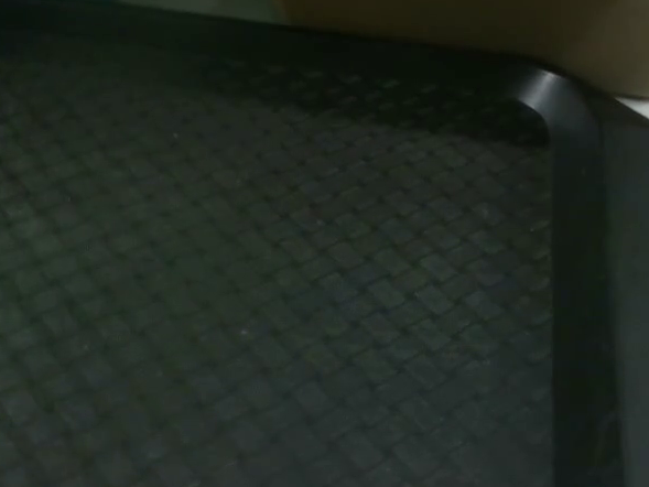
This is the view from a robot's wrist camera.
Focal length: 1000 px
What's the distance to point [417, 376] from the camera position? Answer in a sentence.
=> It's roughly 28.7 centimetres from the lens.
Who's farther from the camera here, point [230, 441] or point [352, 234]? Tell me briefly.
=> Point [352, 234], by depth.
Depth reading at point [82, 375]? Tell me briefly.
=> Somewhere near 28.8 centimetres.
Tell me if point [457, 404] is beyond 20 centimetres from the camera. Reply YES or NO.
=> YES.
What distance is there between point [457, 404] and point [352, 234]? Tell me briefly.
=> About 7.8 centimetres apart.
Which is more close to camera, point [449, 314] or point [577, 44]? Answer in a sentence.
=> Point [449, 314] is closer.
